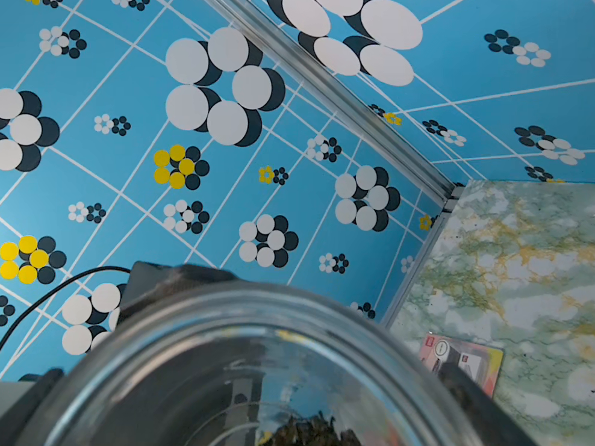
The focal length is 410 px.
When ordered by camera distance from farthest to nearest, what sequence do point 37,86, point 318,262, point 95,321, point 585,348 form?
1. point 318,262
2. point 95,321
3. point 37,86
4. point 585,348

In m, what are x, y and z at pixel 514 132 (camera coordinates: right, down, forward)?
(0.308, -0.128, 0.632)

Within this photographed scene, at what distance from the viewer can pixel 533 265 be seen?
25.09 inches

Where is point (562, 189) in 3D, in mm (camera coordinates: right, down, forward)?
(382, -54, 665)

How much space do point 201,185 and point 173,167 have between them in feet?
0.20

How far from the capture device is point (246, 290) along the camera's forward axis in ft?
0.25

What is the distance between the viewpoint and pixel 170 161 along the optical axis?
2.317 feet

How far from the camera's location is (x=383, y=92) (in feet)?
2.36

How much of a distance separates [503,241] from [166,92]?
0.60 metres

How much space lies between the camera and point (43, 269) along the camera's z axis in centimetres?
65.4

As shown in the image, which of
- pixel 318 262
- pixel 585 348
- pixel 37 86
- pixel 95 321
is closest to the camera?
pixel 585 348

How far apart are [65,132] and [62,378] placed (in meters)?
0.70

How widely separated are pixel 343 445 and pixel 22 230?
2.365ft

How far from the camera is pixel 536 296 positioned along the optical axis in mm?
614

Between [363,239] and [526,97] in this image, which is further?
[363,239]

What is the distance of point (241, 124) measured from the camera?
0.74m

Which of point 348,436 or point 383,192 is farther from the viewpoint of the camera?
point 383,192

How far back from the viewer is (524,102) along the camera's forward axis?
56.9 centimetres

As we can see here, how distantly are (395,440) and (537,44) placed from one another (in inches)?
20.45

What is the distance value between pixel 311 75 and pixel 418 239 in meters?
0.39

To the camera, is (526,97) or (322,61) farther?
(322,61)

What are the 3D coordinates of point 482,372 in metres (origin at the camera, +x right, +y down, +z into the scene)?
(0.234, 0.176, 0.608)

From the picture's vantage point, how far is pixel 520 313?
24.33 inches
